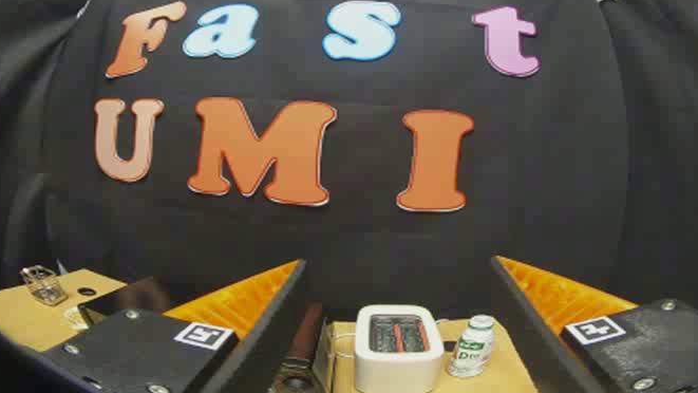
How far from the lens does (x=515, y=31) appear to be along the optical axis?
0.798 meters

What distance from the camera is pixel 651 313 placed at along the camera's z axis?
6.8cm

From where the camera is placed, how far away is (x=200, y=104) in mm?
838

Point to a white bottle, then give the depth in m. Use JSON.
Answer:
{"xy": [473, 345], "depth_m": 0.466}

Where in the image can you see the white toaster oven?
(398, 350)

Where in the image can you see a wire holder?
(43, 284)

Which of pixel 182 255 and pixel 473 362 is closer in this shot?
pixel 473 362

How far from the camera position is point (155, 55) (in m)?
0.857

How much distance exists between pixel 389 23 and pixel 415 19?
0.076 metres

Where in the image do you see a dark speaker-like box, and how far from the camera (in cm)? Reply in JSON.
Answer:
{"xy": [301, 375], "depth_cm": 36.8}

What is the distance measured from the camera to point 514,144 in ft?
2.621

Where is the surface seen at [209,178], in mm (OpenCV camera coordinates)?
(-358, -42, 837)

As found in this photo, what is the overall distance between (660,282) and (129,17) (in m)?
1.948

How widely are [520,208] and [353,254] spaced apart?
1.427 feet

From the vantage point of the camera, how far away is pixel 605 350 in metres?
0.063

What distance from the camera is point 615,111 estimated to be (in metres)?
0.781

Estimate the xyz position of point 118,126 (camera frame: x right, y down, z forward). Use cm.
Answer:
(-71.0, -20.3, 86.3)

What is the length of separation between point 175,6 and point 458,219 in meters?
1.136

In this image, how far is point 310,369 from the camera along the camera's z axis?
38.2 centimetres
